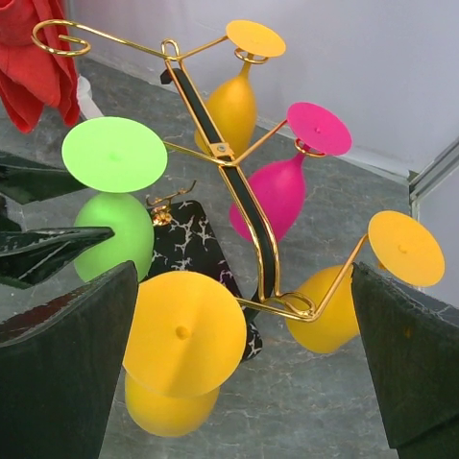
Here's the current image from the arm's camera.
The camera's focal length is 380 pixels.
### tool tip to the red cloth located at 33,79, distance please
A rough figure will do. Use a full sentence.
The gap from the gripper tips to the red cloth located at 33,79 is around 44 centimetres.

